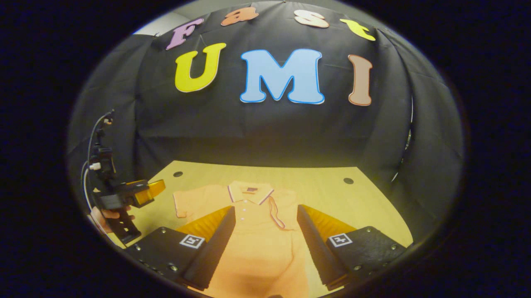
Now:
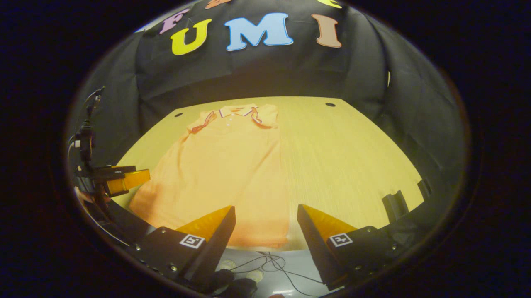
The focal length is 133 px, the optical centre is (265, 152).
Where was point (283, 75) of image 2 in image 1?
[303, 143]
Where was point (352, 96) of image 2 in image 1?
[368, 163]
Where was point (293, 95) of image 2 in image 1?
[309, 166]
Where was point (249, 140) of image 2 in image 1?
[270, 249]
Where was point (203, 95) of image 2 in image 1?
[207, 153]
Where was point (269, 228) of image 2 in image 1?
out of view
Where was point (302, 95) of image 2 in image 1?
[319, 166]
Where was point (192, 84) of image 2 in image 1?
[195, 137]
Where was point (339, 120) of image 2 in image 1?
[358, 208]
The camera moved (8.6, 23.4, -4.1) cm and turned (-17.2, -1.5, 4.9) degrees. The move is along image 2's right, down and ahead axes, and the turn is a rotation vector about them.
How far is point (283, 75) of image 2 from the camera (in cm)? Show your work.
Match in image 1: (303, 143)
Lens distortion: too large to triangulate
Depth by eye ≈ 59.5 cm
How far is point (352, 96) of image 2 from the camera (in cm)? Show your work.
Match in image 1: (368, 163)
Lens distortion: too large to triangulate
Depth by eye ≈ 60.7 cm
